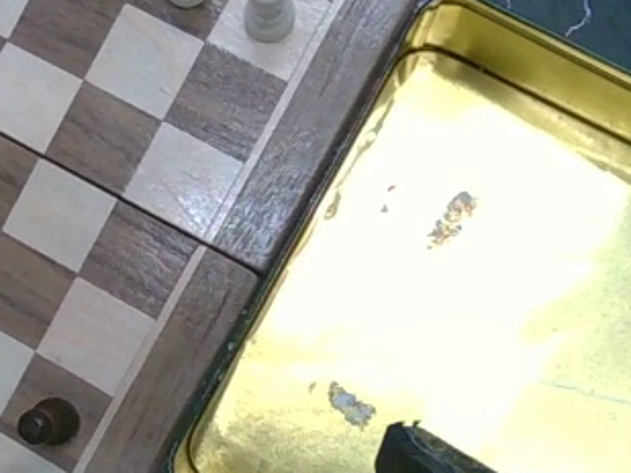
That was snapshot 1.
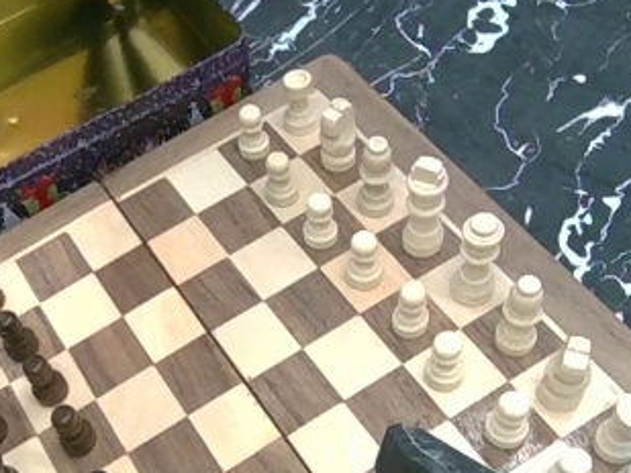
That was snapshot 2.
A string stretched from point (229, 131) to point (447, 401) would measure 18.2 cm.
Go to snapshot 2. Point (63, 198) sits 44.1 cm from the camera.
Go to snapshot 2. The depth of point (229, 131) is 46.2 cm.
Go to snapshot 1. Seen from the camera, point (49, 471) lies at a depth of 27.8 cm.
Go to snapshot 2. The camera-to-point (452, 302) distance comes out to 39.5 cm.
